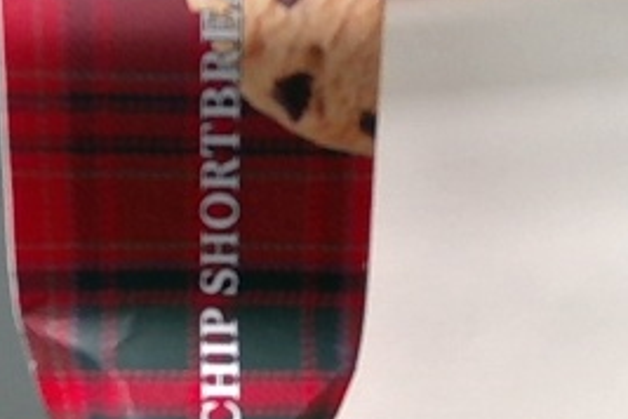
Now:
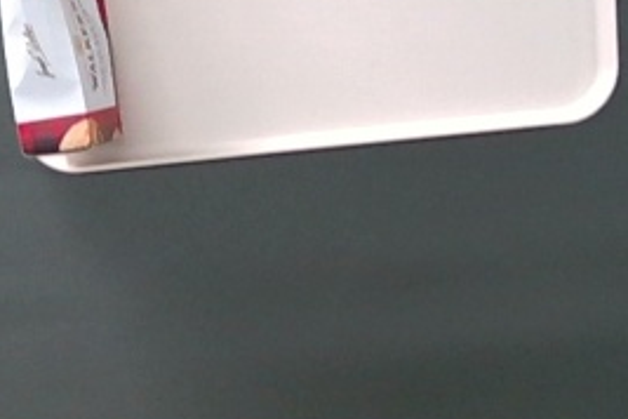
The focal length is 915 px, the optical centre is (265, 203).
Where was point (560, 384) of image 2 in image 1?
out of view
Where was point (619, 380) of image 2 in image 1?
out of view
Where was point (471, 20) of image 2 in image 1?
out of view
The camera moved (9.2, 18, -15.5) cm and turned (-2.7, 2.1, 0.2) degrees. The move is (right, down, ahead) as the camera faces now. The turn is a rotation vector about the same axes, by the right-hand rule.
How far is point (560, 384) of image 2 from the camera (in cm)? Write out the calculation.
Same point in image 1: out of view, so can't triangulate
Depth ≈ 60.0 cm
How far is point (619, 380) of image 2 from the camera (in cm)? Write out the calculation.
Same point in image 1: out of view, so can't triangulate
Depth ≈ 60.1 cm
